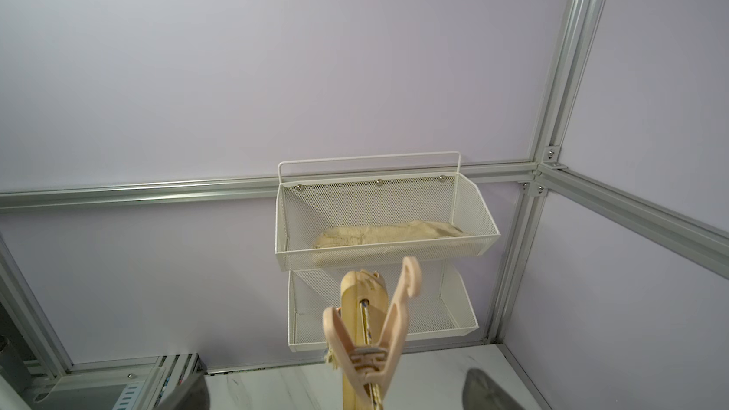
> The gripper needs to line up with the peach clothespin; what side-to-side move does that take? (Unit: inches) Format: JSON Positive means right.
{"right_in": 0.6}
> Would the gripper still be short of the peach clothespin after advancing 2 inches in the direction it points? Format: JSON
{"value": false}
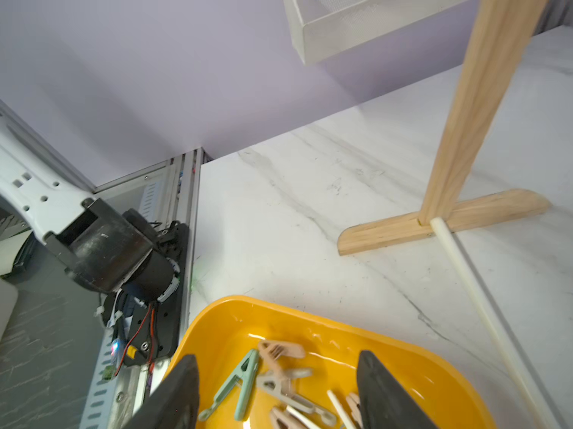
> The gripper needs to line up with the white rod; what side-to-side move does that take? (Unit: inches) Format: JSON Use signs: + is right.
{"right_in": 7.6}
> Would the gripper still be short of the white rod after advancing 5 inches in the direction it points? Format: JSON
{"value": false}
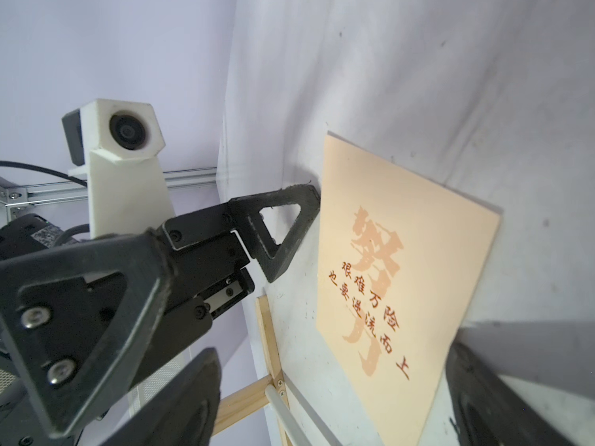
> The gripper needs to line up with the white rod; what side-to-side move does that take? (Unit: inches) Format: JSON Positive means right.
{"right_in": -2.0}
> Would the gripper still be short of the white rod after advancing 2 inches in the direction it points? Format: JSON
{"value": true}
